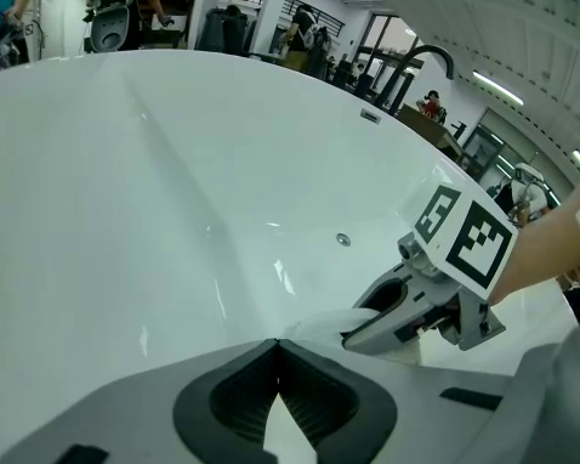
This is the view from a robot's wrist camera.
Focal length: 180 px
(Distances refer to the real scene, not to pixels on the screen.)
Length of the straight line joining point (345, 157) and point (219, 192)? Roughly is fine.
43 centimeters
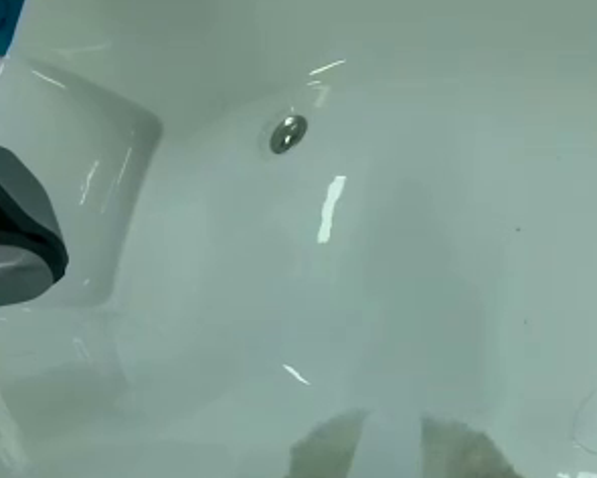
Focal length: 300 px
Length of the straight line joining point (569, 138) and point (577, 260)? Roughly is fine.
12 centimeters
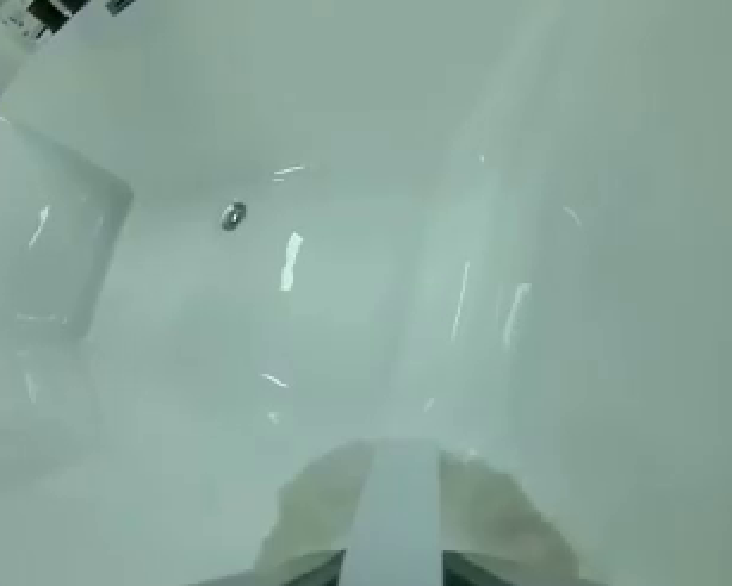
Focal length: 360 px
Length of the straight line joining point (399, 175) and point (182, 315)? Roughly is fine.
50 centimeters
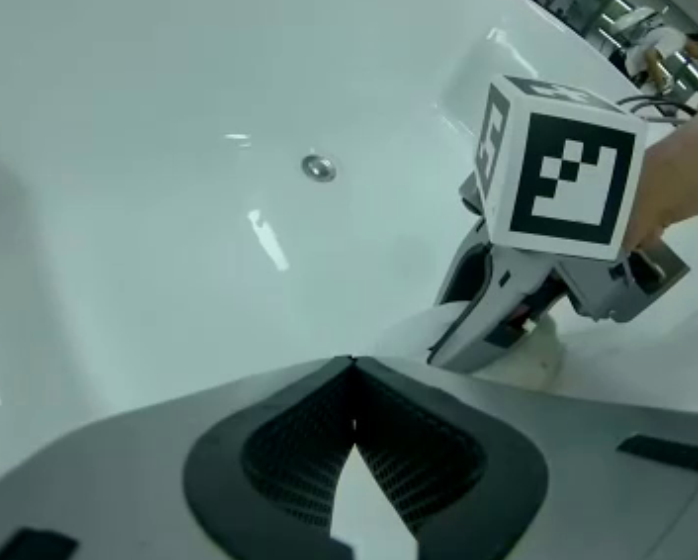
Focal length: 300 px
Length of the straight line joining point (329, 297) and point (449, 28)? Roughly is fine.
70 centimeters
